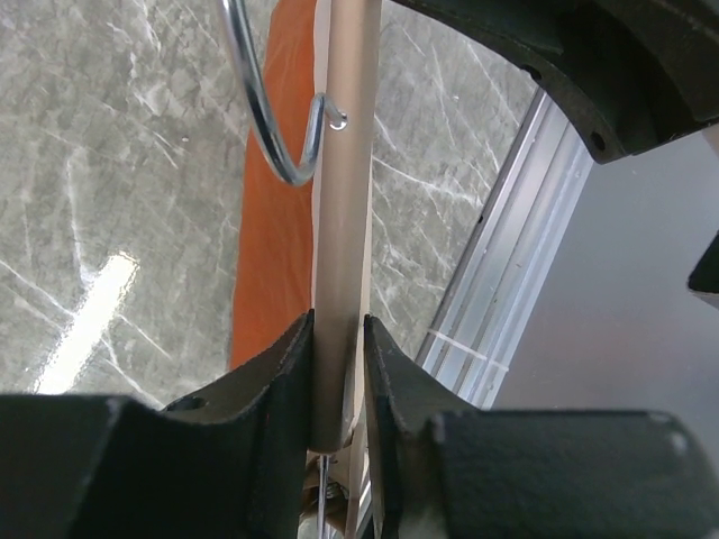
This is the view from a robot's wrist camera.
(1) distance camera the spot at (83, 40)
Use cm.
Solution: 30.6 centimetres
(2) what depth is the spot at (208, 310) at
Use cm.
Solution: 33.7 centimetres
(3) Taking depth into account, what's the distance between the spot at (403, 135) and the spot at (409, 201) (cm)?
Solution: 5.9 centimetres
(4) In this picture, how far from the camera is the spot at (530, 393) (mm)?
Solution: 444 millimetres
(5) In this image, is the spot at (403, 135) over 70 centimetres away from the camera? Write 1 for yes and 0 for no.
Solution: 0
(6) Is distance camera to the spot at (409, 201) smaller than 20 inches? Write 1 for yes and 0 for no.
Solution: 1
